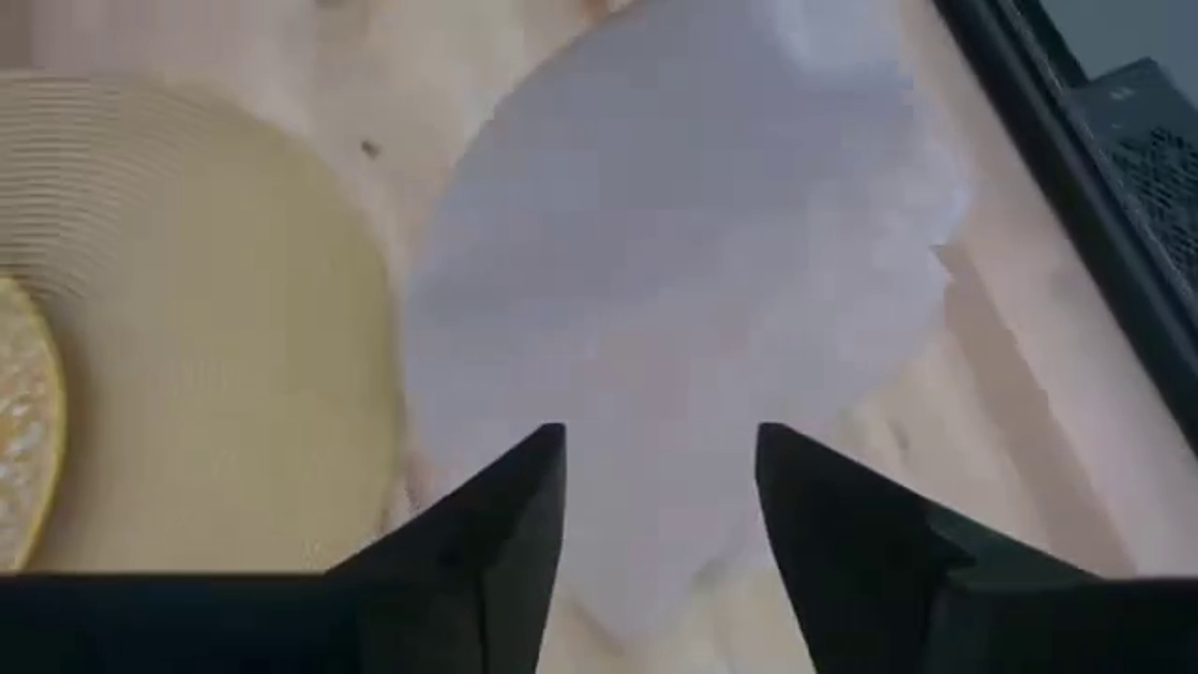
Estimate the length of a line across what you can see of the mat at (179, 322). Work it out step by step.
Physical size ≈ 16.2 cm
Edges: (51, 322), (390, 322)
Size in pixels = 390 - 51 = 339 px
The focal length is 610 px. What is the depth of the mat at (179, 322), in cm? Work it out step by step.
Depth = focal length * physical size / size in pixels = 610 * 16.2 / 339 = 29.2 cm
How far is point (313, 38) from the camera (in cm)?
32.7
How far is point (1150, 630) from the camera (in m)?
0.04
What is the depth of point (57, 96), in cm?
31.7
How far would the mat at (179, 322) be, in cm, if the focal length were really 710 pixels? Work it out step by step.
Depth = focal length * physical size / size in pixels = 710 * 16.2 / 339 = 33.9 cm
